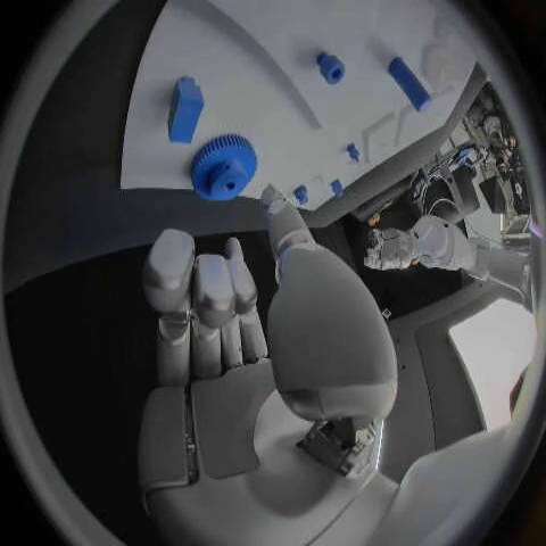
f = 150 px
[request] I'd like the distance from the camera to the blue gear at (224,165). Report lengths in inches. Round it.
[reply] Depth: 4 in.
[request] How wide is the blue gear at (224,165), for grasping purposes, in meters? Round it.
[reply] Maybe 0.06 m.
